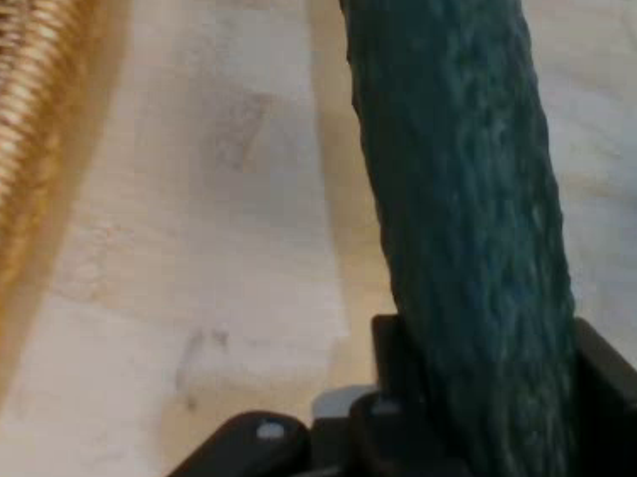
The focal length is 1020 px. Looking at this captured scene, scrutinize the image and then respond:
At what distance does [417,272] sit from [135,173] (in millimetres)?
148

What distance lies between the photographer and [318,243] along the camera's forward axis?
0.28m

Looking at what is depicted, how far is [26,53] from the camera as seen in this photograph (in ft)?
0.70

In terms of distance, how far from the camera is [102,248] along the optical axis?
28.3 centimetres

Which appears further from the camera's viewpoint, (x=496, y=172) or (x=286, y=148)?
(x=286, y=148)

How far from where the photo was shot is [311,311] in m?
0.27

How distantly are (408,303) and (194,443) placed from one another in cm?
12.3

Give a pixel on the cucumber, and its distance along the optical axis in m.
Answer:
(450, 133), 0.156 m

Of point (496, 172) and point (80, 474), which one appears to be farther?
point (80, 474)

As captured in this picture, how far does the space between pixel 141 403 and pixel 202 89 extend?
0.295 feet

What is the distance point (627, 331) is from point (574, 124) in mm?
57

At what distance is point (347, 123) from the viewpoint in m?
0.28

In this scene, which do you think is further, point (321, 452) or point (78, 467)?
point (78, 467)

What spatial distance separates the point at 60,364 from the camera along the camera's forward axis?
0.28 m

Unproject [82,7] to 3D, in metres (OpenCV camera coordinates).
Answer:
(-0.052, -0.051, 0.225)

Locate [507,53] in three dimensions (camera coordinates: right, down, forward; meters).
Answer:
(0.029, -0.029, 0.160)

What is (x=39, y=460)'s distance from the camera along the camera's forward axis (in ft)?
0.88

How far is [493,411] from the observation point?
0.493 ft
